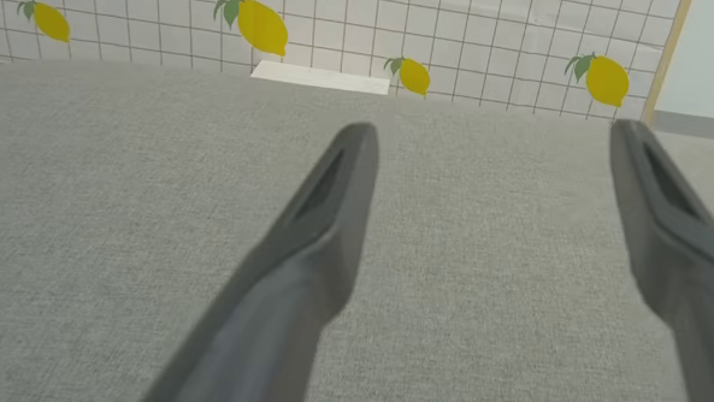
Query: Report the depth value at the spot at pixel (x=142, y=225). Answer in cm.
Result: 33.3 cm
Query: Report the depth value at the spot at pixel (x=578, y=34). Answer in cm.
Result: 90.0 cm
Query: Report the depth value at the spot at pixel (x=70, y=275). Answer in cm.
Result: 30.5 cm
